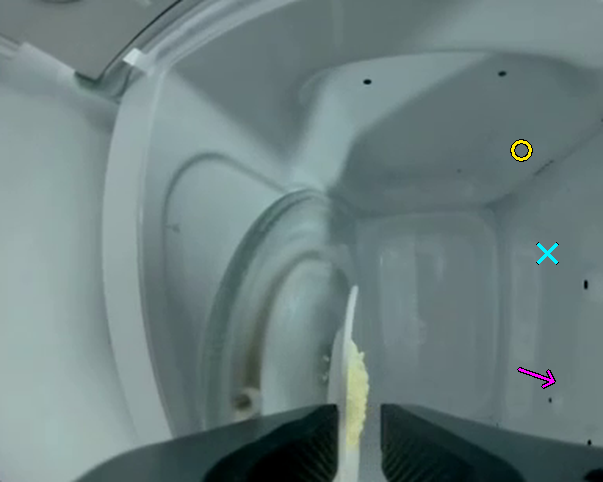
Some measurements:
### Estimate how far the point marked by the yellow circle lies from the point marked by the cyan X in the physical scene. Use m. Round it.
0.09 meters

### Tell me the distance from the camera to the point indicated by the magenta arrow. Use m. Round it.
0.10 meters

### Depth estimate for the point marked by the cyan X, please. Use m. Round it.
0.13 meters

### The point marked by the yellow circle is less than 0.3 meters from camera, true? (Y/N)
Y

